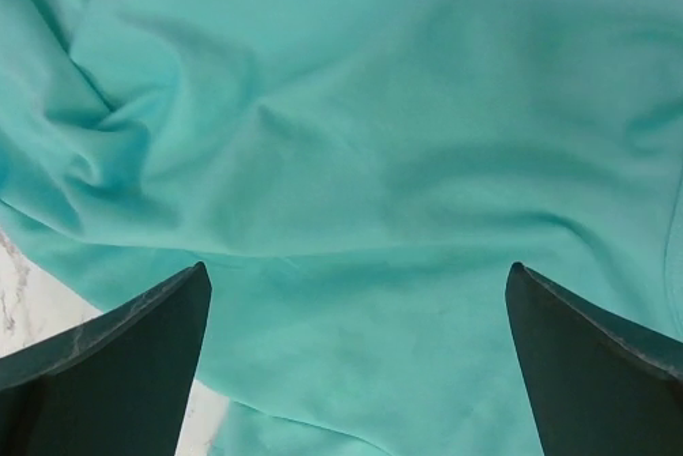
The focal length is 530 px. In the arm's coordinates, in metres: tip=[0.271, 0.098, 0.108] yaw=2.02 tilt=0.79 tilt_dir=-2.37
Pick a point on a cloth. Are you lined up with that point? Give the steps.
Cloth: at (354, 95)
Spot straight below the gripper: (422, 227)
Error right in the image ≈ -0.031 m
Error up in the image ≈ 0.059 m
Image right, in the arm's axes = (cos(yaw), sin(yaw)) = (cos(2.02), sin(2.02)) = (-0.434, 0.901)
Image up, in the arm's axes = (-sin(yaw), cos(yaw)) = (-0.901, -0.434)
Move = error right · image right + error up · image up = -0.031 · (-0.434, 0.901) + 0.059 · (-0.901, -0.434) = (-0.040, -0.054) m
New position = tip + move = (0.271, 0.098) + (-0.040, -0.054) = (0.231, 0.044) m
Distance to move = √((-0.040)² + (-0.054)²) = 0.067 m
Lined up (within 0.02 m)? 0.067 ≥ 0.02, so no
